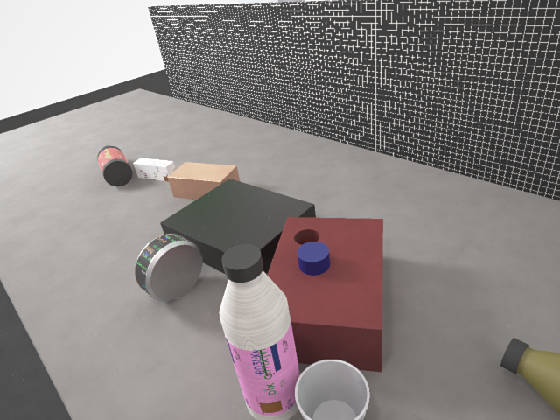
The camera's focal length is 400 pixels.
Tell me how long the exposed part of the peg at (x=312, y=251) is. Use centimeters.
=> 2
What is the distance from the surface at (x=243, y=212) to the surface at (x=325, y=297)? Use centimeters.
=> 24
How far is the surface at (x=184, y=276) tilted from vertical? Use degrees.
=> 0
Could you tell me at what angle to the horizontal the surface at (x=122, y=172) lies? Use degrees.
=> 90
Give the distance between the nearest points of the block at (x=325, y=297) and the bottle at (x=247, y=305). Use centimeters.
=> 1
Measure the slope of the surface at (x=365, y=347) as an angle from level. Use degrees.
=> 90
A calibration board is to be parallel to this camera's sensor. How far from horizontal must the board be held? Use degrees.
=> 57
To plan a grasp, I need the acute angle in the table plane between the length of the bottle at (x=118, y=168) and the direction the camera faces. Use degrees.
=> 24
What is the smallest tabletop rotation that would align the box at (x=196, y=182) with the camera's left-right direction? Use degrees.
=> 22
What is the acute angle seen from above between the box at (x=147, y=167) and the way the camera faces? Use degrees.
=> 60
